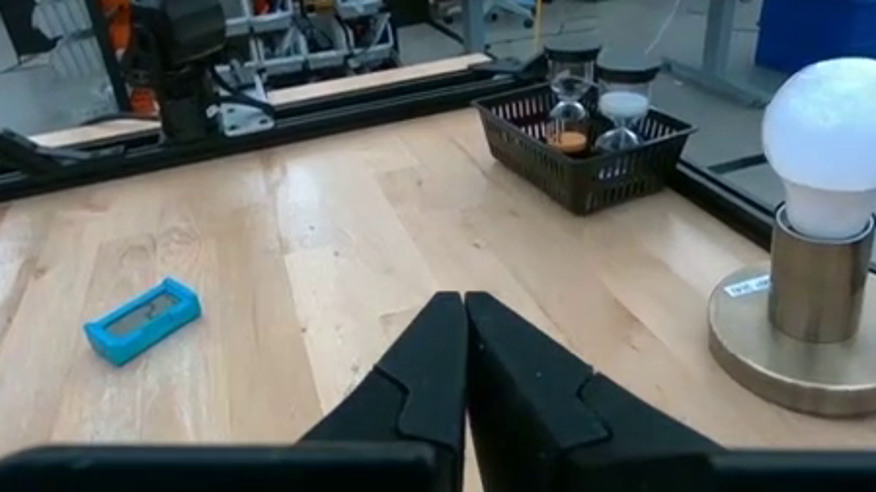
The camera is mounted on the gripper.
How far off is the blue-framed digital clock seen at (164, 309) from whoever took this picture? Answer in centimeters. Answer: Somewhere near 40.7 centimeters.
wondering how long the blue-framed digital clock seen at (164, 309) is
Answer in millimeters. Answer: Around 66 millimeters long.
